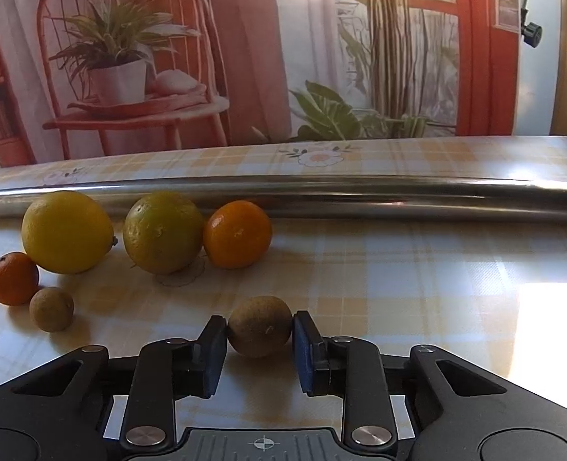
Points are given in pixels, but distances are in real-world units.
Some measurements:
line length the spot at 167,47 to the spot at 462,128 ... 53.1 cm
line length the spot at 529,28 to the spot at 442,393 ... 87.0 cm
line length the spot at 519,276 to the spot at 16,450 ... 22.5 cm
